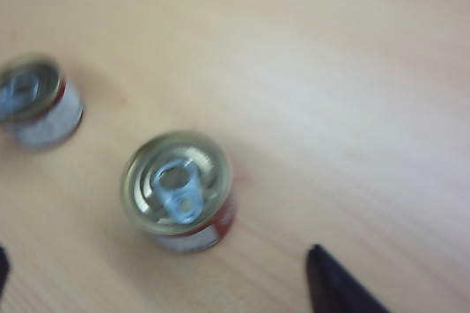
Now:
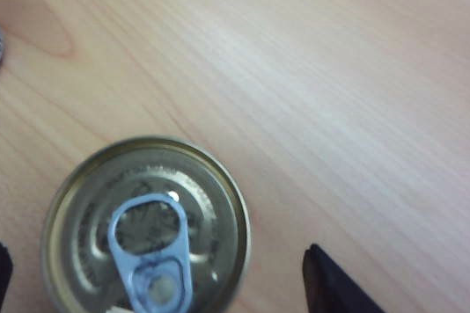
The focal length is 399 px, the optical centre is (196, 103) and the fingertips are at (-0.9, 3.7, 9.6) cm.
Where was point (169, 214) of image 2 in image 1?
[187, 170]
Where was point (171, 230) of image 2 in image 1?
[188, 177]
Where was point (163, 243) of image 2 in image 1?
[185, 183]
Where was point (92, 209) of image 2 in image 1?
[145, 172]
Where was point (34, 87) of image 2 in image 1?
[106, 123]
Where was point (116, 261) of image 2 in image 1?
[161, 195]
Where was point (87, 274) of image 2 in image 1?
[146, 203]
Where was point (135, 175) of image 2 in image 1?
[166, 153]
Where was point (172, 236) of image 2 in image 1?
[190, 179]
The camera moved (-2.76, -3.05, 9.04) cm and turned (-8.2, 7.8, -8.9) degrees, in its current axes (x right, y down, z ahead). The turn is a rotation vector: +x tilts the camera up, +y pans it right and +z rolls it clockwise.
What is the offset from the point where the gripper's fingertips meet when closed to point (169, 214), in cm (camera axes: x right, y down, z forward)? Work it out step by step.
Match in image 1: (187, 170)
Lens distortion: small
With the camera's turn undone = (187, 170) rotated by (8.2, -7.8, 8.9) degrees = (127, 107)
Parallax in y = 107 − 214 = -107 px
Pixels from centre = 107 − 103 = 4 px
Depth = (focal length × move down − pixels from centre × move ahead) / parallax = (399 × (-3.05) − 4 × 9.04) / (-107) = (-1216.95 − 36.16) / (-107) = -1253.11 / (-107) = 11.7 cm
Right of the camera = (x − centre x) × depth / focal length = (169 − 196) × 11.7 / 399 = -0.8 cm
Down from the camera = (y − centre y) × depth / focal length = (214 − 103) × 11.7 / 399 = 3.3 cm
From the fingertips = (right, down, depth) − fingertips = (-0.8, 3.3, 11.7) − (-0.9, 3.7, 9.6) = (0.1, -0.4, 2.1) cm
Would the fingertips close on that exact spot? no
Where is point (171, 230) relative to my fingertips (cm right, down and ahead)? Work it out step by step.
Match in image 1: (188, 177)
Lens distortion: small
With the camera's turn undone = (188, 177) rotated by (8.2, -7.8, 8.9) degrees = (127, 113)
Parallax in y = 113 − 230 = -117 px
Pixels from centre = 113 − 103 = 10 px
Depth = (focal length × move down − pixels from centre × move ahead) / parallax = (399 × (-3.05) − 10 × 9.04) / (-117) = (-1216.95 − 90.4) / (-117) = -1307.35 / (-117) = 11.2 cm
Right of the camera = (x − centre x) × depth / focal length = (171 − 196) × 11.2 / 399 = -0.7 cm
Down from the camera = (y − centre y) × depth / focal length = (230 − 103) × 11.2 / 399 = 3.6 cm
From the fingertips = (right, down, depth) − fingertips = (-0.7, 3.6, 11.2) − (-0.9, 3.7, 9.6) = (0.2, -0.1, 1.6) cm
Would the fingertips close on that exact spot? maybe
